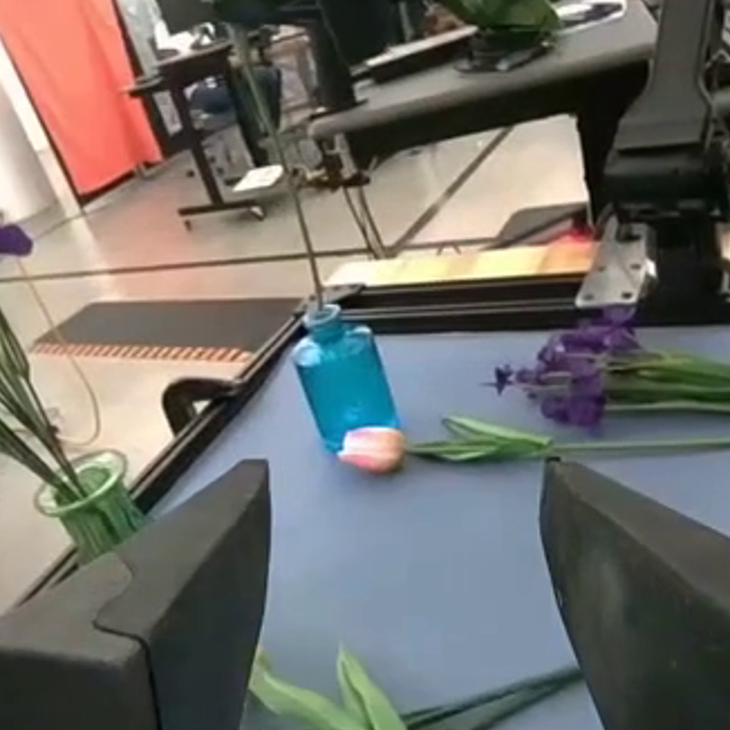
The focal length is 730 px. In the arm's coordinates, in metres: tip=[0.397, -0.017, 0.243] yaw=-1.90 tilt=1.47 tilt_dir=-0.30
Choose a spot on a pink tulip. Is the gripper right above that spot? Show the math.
Pink tulip: pixel (372, 446)
Where the gripper would land: below the picture
Gap right in the picture ≈ -0.042 m
Gap up in the picture ≈ 0.346 m
Picture right, in the arm's axes = (cos(yaw), sin(yaw)) = (cos(-1.90), sin(-1.90)) = (-0.323, -0.946)
Picture up, in the arm's axes = (-sin(yaw), cos(yaw)) = (0.946, -0.323)
Move = gap right × picture right + gap up × picture up = -0.042 × (-0.323, -0.946) + 0.346 × (0.946, -0.323) = (0.341, -0.072) m
Goal = tip + move = (0.397, -0.017) + (0.341, -0.072) = (0.738, -0.089) m
Distance to move = √(0.341² + (-0.072)²) = 0.349 m
Lined up (within 0.02 m)? 0.349 ≥ 0.02, so no
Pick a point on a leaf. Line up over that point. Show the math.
Leaf: pixel (384, 717)
Where the gripper would land: below the picture
Gap right in the picture ≈ -0.046 m
Gap up in the picture ≈ 0.138 m
Picture right, in the arm's axes = (cos(yaw), sin(yaw)) = (cos(-1.90), sin(-1.90)) = (-0.323, -0.946)
Picture up, in the arm's axes = (-sin(yaw), cos(yaw)) = (0.946, -0.323)
Move = gap right × picture right + gap up × picture up = -0.046 × (-0.323, -0.946) + 0.138 × (0.946, -0.323) = (0.145, -0.001) m
Goal = tip + move = (0.397, -0.017) + (0.145, -0.001) = (0.542, -0.018) m
Distance to move = √(0.145² + (-0.001)²) = 0.145 m
Lined up to begin with (within 0.02 m)? 0.145 ≥ 0.02, so no
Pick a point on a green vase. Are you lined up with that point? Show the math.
Green vase: pixel (99, 516)
Where the gripper would land: below the picture
Gap right in the picture ≈ -0.173 m
Gap up in the picture ≈ 0.208 m
Picture right, in the arm's axes = (cos(yaw), sin(yaw)) = (cos(-1.90), sin(-1.90)) = (-0.323, -0.946)
Picture up, in the arm's axes = (-sin(yaw), cos(yaw)) = (0.946, -0.323)
Move = gap right × picture right + gap up × picture up = -0.173 × (-0.323, -0.946) + 0.208 × (0.946, -0.323) = (0.253, 0.096) m
Goal = tip + move = (0.397, -0.017) + (0.253, 0.096) = (0.650, 0.079) m
Distance to move = √(0.253² + 0.096²) = 0.271 m
Lined up (within 0.02 m)? 0.271 ≥ 0.02, so no
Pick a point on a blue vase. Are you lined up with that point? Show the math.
Blue vase: pixel (332, 354)
Where the gripper would land: below the picture
Gap right in the picture ≈ -0.058 m
Gap up in the picture ≈ 0.390 m
Picture right, in the arm's axes = (cos(yaw), sin(yaw)) = (cos(-1.90), sin(-1.90)) = (-0.323, -0.946)
Picture up, in the arm's axes = (-sin(yaw), cos(yaw)) = (0.946, -0.323)
Move = gap right × picture right + gap up × picture up = -0.058 × (-0.323, -0.946) + 0.390 × (0.946, -0.323) = (0.388, -0.071) m
Goal = tip + move = (0.397, -0.017) + (0.388, -0.071) = (0.785, -0.088) m
Distance to move = √(0.388² + (-0.071)²) = 0.394 m
Lined up (within 0.02 m)? 0.394 ≥ 0.02, so no
